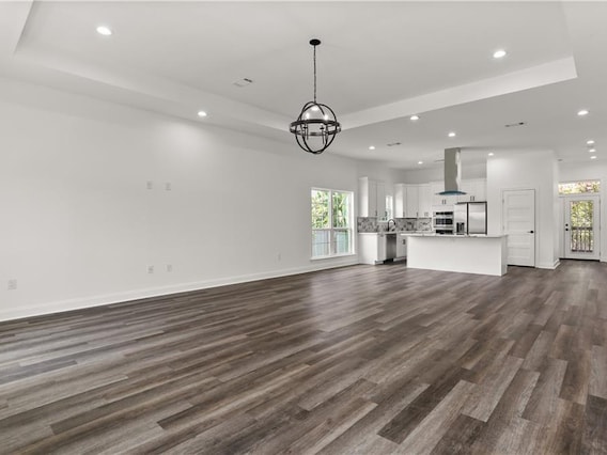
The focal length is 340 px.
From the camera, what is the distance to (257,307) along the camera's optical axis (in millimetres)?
4975

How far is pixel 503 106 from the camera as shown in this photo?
5237 mm

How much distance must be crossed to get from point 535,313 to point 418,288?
1.95 meters

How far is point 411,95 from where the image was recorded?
5506 mm

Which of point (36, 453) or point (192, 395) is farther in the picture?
point (192, 395)

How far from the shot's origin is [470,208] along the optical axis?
10.3 m

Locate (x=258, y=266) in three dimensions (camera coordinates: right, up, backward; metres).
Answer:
(-0.96, -0.84, -7.40)

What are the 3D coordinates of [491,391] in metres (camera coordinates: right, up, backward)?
(1.34, -1.17, -2.40)

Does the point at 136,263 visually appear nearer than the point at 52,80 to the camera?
No

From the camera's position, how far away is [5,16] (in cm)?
329

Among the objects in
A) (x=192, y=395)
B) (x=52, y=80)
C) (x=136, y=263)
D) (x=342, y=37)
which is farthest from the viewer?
(x=136, y=263)

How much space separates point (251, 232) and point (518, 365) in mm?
5417

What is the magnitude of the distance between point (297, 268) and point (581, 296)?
17.8 ft

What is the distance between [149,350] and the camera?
133 inches

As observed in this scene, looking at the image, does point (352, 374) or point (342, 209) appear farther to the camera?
point (342, 209)

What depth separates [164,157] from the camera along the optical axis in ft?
19.7

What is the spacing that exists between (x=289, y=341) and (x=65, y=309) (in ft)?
11.4

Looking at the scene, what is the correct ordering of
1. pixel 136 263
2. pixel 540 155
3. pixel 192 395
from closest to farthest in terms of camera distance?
pixel 192 395 → pixel 136 263 → pixel 540 155

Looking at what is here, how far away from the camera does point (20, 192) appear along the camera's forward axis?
4.64 m

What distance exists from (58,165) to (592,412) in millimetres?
6307

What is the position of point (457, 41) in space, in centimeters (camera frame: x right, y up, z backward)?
(174, 210, -380)

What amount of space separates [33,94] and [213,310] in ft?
12.4

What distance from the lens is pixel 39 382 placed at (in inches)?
109
